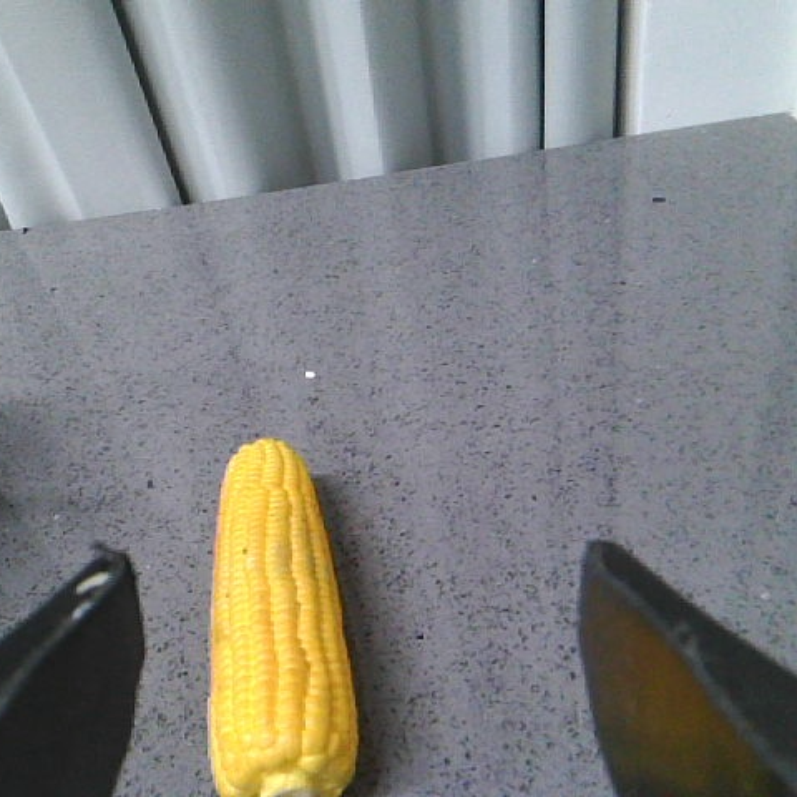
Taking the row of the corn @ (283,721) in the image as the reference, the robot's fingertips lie above it.
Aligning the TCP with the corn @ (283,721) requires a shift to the left.
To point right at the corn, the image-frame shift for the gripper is down.
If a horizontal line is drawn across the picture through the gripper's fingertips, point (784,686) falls below it.
